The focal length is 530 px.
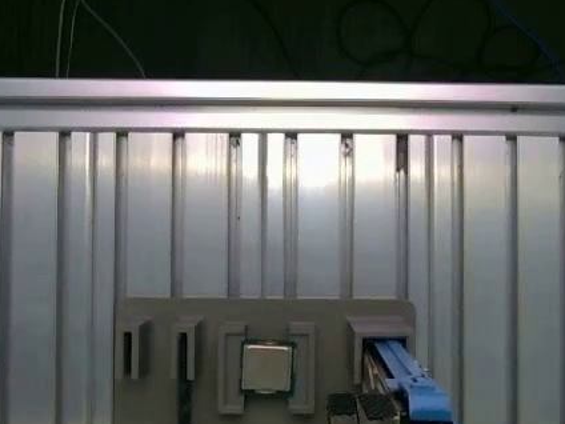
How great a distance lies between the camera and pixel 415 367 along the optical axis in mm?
266

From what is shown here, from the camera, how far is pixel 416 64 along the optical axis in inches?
47.68

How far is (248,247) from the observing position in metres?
0.379

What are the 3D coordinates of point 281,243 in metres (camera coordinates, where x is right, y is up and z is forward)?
(0.000, -0.022, 0.378)

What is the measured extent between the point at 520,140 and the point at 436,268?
0.369 ft

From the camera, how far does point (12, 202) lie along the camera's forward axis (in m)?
0.389

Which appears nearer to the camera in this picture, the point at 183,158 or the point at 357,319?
the point at 357,319

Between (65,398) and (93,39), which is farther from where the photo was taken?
(93,39)

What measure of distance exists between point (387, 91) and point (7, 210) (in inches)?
11.19

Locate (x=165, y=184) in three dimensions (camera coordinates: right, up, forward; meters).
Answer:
(-0.082, 0.019, 0.383)

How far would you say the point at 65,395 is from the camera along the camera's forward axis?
380mm

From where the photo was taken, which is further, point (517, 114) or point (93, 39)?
point (93, 39)

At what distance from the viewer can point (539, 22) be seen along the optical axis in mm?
1207

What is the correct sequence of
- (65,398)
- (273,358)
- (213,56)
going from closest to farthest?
(273,358)
(65,398)
(213,56)

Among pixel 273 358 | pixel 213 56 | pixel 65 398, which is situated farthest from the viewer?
pixel 213 56

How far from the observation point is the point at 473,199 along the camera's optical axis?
37.4 centimetres

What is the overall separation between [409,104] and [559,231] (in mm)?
143

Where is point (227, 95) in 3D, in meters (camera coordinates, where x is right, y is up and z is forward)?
(-0.039, 0.083, 0.381)

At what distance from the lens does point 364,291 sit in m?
0.373

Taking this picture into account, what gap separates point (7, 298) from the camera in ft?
1.265

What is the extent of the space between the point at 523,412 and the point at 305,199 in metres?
0.220

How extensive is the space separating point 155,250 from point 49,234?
0.075m

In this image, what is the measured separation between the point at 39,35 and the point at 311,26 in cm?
62.6
